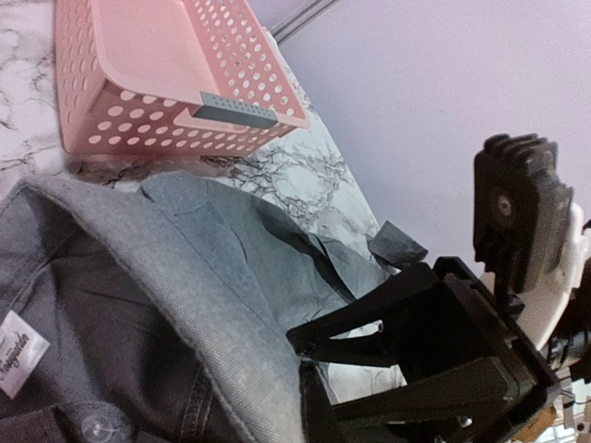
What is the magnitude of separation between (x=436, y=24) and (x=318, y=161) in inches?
14.97

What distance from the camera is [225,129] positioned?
23.8 cm

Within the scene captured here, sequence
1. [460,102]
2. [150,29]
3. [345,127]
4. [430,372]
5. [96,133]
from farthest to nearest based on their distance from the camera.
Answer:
1. [345,127]
2. [460,102]
3. [150,29]
4. [96,133]
5. [430,372]

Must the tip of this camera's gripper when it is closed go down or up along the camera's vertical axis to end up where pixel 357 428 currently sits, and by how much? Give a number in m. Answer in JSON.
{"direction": "down", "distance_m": 0.025}

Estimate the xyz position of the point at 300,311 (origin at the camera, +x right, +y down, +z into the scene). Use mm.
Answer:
(7, 87, 283)

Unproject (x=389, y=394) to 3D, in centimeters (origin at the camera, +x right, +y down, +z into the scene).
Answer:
(3.3, 6.0, 9.2)

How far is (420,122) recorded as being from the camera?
1.843 feet

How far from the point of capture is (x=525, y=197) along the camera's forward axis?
0.081m

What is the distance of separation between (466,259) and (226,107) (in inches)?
22.74

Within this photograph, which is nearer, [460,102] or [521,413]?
[521,413]

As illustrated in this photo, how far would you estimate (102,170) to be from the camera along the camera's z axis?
190 mm

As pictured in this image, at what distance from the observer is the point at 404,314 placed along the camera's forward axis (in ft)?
0.484

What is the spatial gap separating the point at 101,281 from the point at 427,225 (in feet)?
1.927

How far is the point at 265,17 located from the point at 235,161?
1.438 ft

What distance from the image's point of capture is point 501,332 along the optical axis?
0.109 meters

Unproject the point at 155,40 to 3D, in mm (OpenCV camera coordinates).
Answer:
(-149, -192, 283)

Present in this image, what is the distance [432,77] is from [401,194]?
9.65 inches

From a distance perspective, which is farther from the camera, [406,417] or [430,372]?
[430,372]

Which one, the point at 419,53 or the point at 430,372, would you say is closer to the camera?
the point at 430,372

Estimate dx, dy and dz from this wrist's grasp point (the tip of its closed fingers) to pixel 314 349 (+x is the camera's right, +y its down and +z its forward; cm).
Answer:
(1.0, 1.1, 4.9)

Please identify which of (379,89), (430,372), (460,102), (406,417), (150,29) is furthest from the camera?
(379,89)

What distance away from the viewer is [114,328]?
0.141 m

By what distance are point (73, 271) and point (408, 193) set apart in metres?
0.586

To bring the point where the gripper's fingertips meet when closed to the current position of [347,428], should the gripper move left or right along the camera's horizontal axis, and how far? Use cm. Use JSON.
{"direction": "right", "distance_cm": 2.0}

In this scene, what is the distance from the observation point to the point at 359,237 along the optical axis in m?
0.484

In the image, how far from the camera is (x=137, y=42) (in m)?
0.258

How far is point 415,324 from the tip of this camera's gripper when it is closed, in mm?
85
